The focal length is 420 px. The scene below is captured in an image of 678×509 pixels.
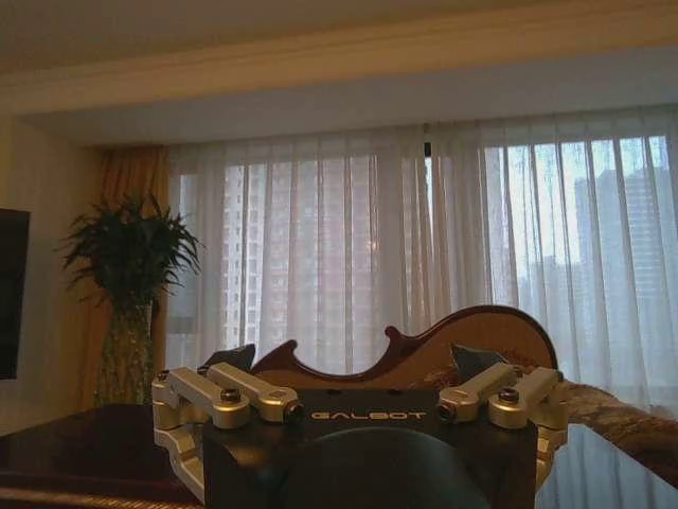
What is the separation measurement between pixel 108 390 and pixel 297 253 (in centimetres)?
142.2

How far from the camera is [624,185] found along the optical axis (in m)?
2.623

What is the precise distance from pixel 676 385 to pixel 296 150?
2.844 m

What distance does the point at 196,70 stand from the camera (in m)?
2.268

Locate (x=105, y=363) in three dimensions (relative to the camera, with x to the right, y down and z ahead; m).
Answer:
(-1.244, 0.578, 2.244)

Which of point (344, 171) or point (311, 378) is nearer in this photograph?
point (311, 378)

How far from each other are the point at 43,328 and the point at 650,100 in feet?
13.018

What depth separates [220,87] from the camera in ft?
7.325

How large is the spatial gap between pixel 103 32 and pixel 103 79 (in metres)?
0.353

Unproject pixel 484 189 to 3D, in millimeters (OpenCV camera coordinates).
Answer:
(1021, -460, 2799)

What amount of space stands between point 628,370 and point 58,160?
389.6 centimetres

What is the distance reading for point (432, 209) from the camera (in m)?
2.845

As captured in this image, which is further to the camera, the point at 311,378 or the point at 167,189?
the point at 167,189

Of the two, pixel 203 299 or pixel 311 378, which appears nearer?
pixel 311 378

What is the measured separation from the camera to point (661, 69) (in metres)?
2.029

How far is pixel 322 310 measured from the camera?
2878 mm

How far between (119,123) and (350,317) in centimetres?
196.0

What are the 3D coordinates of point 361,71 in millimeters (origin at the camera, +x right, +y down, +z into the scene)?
(141, -936, 2082)

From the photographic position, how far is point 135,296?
2.343 meters

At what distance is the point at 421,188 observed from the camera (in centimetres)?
286.8

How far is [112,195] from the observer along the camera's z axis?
10.203ft
